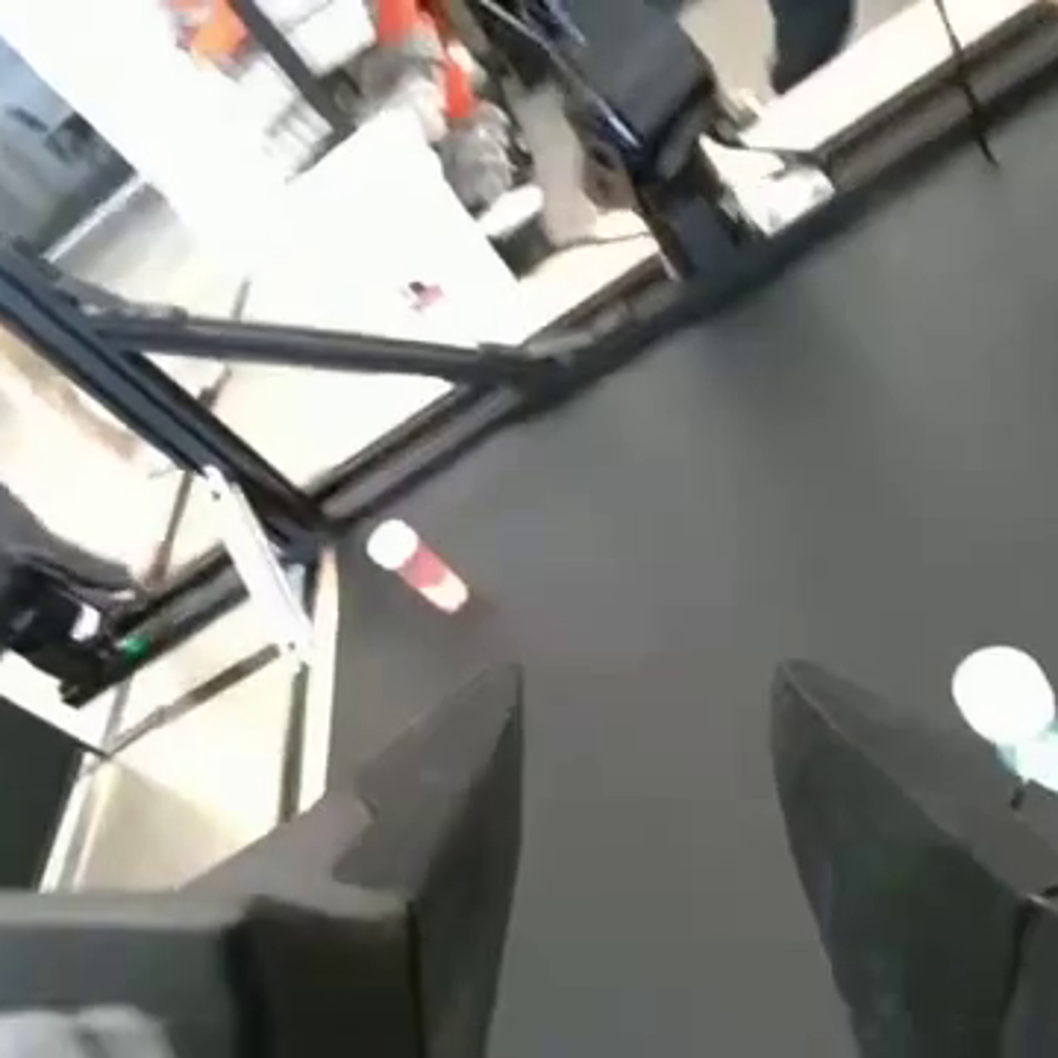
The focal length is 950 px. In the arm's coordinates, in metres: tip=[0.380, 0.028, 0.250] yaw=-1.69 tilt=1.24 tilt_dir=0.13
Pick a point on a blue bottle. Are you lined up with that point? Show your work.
Blue bottle: at (1015, 721)
Spot straight below the gripper: below the image
Error right in the image ≈ 0.018 m
Error up in the image ≈ 0.101 m
Image right, in the arm's axes = (cos(yaw), sin(yaw)) = (cos(-1.69), sin(-1.69)) = (-0.119, -0.993)
Image up, in the arm's axes = (-sin(yaw), cos(yaw)) = (0.993, -0.119)
Move = error right × image right + error up × image up = 0.018 × (-0.119, -0.993) + 0.101 × (0.993, -0.119) = (0.098, -0.030) m
Goal = tip + move = (0.380, 0.028) + (0.098, -0.030) = (0.478, -0.002) m
Length of the move = √(0.098² + (-0.030)²) = 0.102 m
Lined up (within 0.02 m)? 0.102 ≥ 0.02, so no
